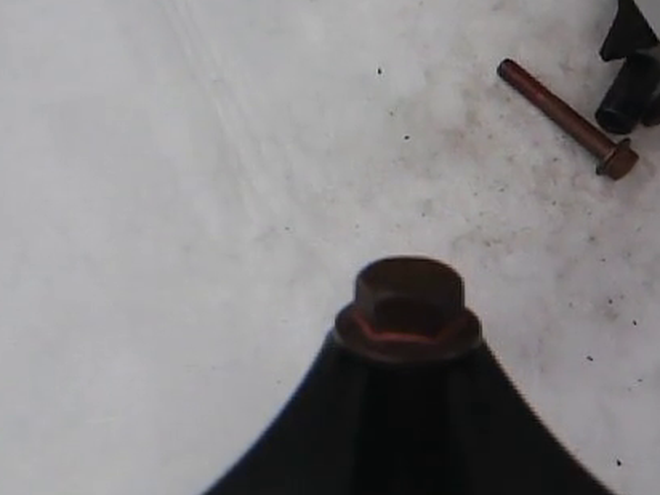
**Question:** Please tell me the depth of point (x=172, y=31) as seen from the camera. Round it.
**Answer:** Approximately 37 cm

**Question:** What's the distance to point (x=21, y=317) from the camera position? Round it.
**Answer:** Approximately 34 cm

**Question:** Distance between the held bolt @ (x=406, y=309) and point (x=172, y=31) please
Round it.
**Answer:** Approximately 30 cm

